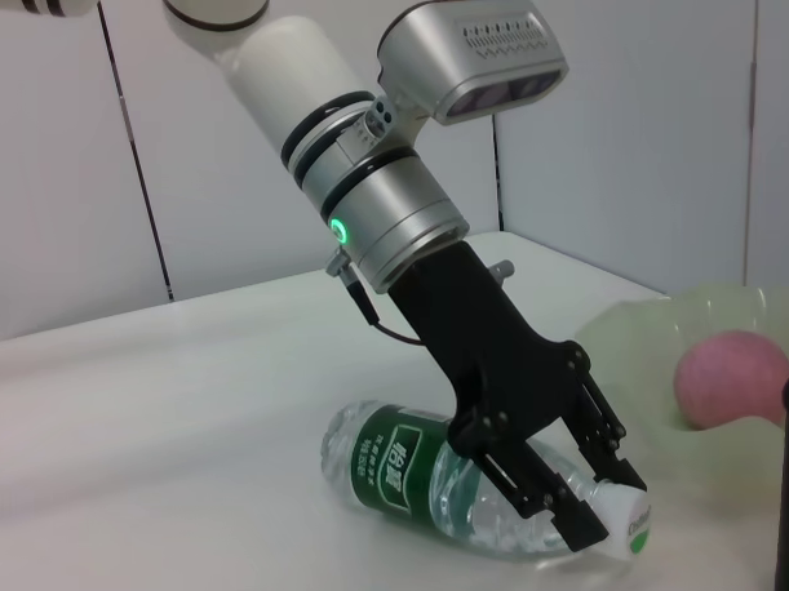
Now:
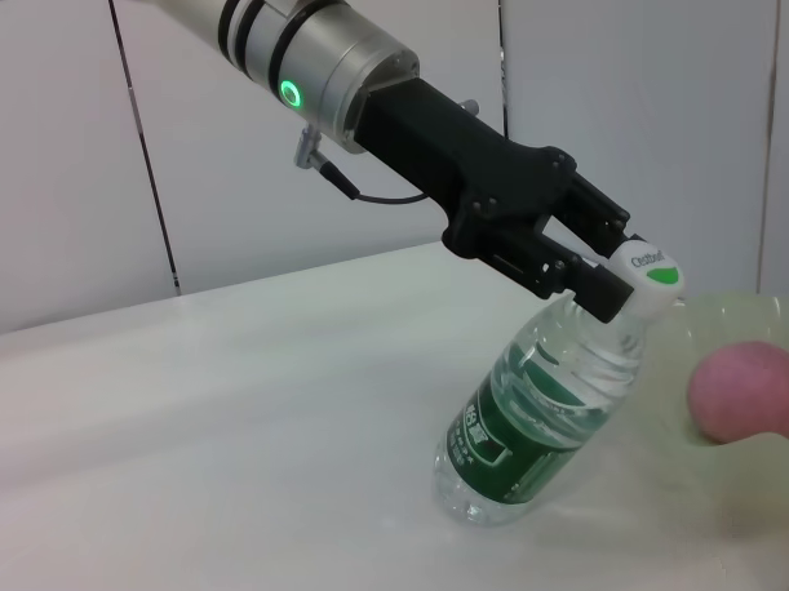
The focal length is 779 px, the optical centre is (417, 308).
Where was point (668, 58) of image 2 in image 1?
[651, 56]
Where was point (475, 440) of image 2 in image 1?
moved
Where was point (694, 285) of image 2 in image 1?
[678, 281]
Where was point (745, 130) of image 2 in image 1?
[728, 125]
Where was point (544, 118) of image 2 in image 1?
[532, 119]
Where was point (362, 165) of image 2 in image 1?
hidden
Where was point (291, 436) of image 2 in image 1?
[282, 434]
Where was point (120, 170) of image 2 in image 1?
[112, 177]
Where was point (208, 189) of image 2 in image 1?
[199, 194]
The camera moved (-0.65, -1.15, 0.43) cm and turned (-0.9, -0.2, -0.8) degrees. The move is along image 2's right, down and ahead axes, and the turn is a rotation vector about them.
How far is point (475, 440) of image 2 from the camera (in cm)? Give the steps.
Same point in image 1: it moved, so can't triangulate
Depth by eye: about 39.9 cm
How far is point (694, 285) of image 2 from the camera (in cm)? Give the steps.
Same point in image 1: (678, 281)
Lens distortion: small
Corrected for the turn = (678, 281) rotated by (0.9, 0.2, 0.8) degrees = (682, 272)
Shift in y = 272 - 285 = -13 px
Pixels from centre = 272 - 308 = -36 px
Depth = (focal length * move down - pixels from centre * move ahead) / shift = (779 * (-1.15) - (-36) * 0.43) / (-13) = (-895.85 - (-15.48)) / (-13) = -880.37 / (-13) = 67.7 cm
